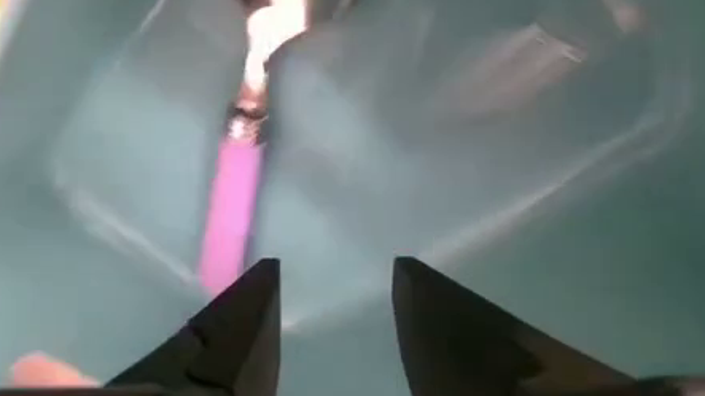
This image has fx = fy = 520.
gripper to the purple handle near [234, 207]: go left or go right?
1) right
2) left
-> 2) left
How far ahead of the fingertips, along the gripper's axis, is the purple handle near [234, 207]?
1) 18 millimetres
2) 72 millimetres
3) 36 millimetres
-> 2) 72 millimetres
